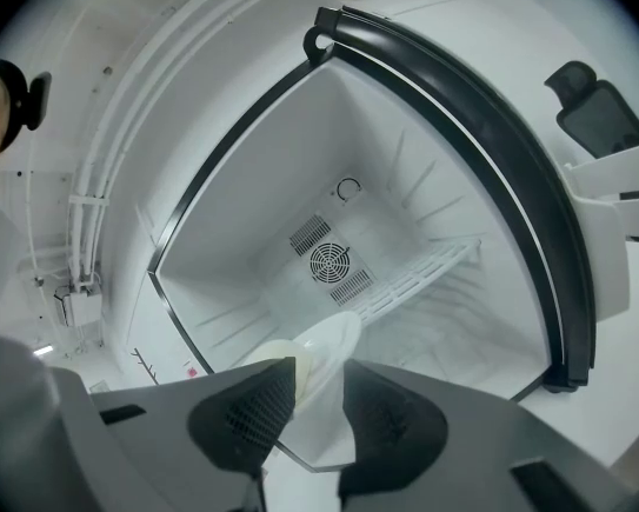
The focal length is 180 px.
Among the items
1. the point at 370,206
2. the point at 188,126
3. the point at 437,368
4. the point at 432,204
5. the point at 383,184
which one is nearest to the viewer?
the point at 432,204

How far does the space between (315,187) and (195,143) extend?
128.5cm

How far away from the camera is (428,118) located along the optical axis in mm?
115

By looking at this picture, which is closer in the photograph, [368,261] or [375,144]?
[375,144]

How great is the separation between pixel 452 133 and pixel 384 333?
0.350 meters

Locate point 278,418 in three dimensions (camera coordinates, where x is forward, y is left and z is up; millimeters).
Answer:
(83, 26, -100)

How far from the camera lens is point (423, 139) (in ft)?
0.422

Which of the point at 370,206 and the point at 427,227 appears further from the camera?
the point at 370,206

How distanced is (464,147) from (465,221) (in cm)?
7.6

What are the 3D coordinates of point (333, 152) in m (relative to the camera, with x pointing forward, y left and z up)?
(0.274, -0.023, 0.171)

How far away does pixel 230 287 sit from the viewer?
332 millimetres

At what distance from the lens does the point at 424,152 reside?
14.0 centimetres

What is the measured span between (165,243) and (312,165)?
0.252 meters

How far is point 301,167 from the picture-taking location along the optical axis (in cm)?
26.6

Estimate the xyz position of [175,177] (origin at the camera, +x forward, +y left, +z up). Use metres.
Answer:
(1.082, 1.071, 0.611)

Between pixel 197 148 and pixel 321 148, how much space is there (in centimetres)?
128.7

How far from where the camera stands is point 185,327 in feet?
0.702

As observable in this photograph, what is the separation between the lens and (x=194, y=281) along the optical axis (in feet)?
0.902

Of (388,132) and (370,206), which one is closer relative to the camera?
(388,132)

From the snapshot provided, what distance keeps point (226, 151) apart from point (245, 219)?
0.129 metres

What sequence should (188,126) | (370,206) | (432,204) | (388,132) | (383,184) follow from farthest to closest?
(188,126), (370,206), (383,184), (432,204), (388,132)

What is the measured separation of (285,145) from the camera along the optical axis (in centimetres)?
20.7

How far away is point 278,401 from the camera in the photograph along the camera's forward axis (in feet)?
0.282
